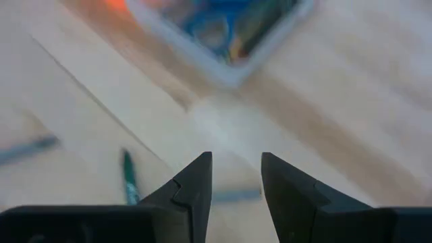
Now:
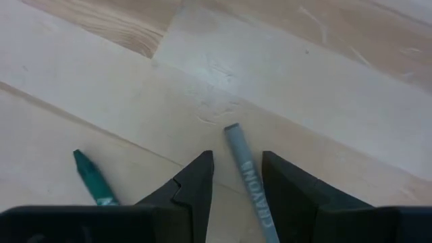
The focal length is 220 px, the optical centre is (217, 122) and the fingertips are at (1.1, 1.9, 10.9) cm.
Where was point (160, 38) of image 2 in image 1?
[194, 100]
